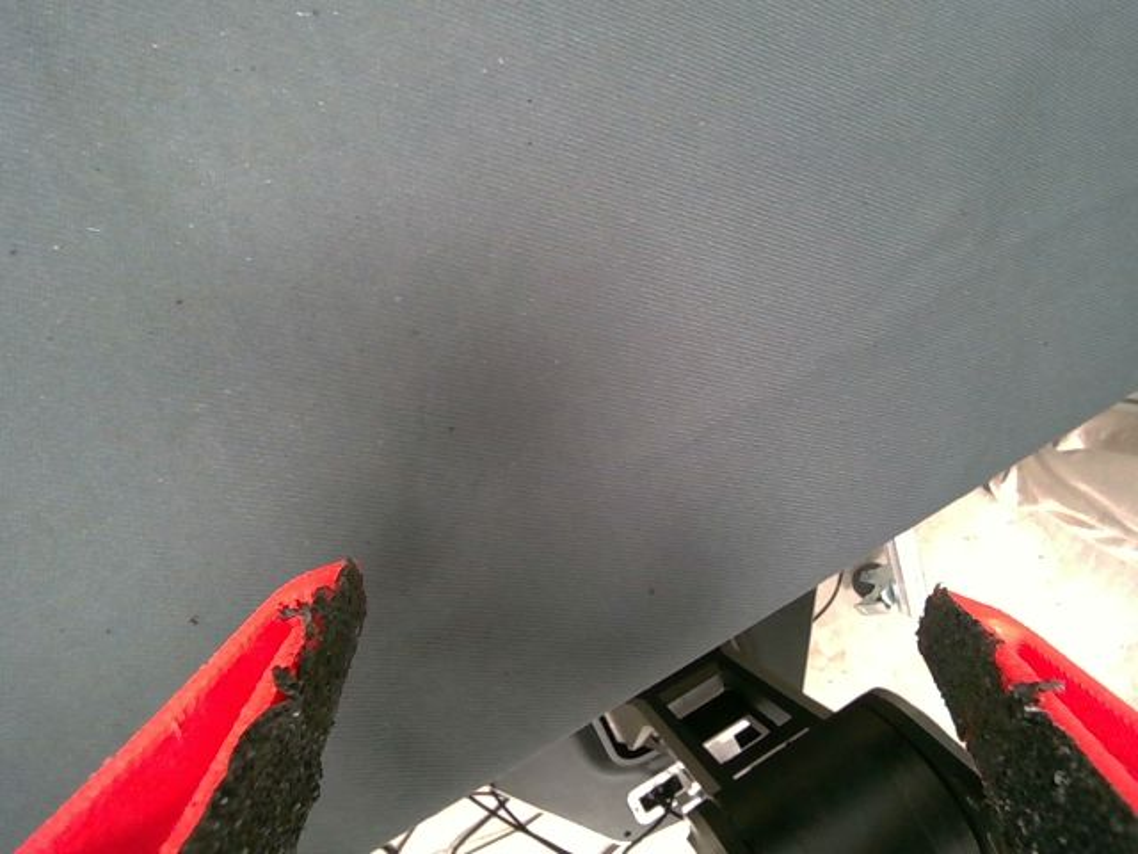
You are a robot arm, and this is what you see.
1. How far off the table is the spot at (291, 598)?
roughly 7.6 cm
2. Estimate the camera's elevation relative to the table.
roughly 16.3 cm
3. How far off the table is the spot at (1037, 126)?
roughly 0.0 cm
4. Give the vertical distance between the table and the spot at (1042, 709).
roughly 11.6 cm
